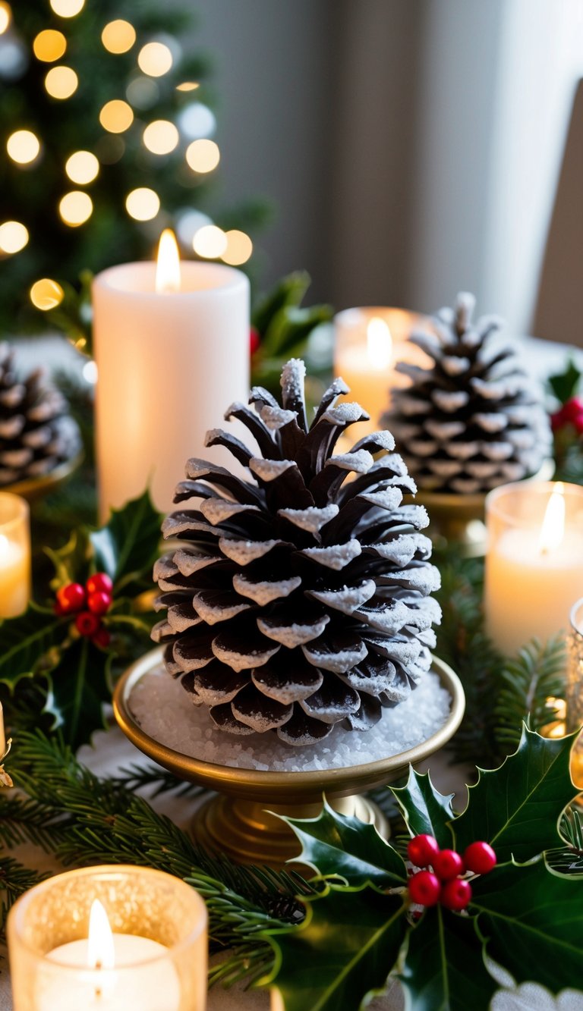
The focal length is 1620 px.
Any idea how wide the large snow-dusted pinecone @ column 299, row 574 is? Give it in inches. Round it. Return JSON.
=> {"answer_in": 3}
How wide is the gold pedestal stand @ column 275, row 792 where the fingers would close on it? Give it in inches. Round it. Return JSON.
=> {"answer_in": 3}
Would you say the smaller pinecone @ column 467, row 407 is wider than 1 inch? Return JSON.
=> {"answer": true}
What's the straight distance from the large snow-dusted pinecone @ column 299, row 574 over to the smaller pinecone @ column 467, row 407? Give it in inches. Round it. Return JSON.
=> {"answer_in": 8}
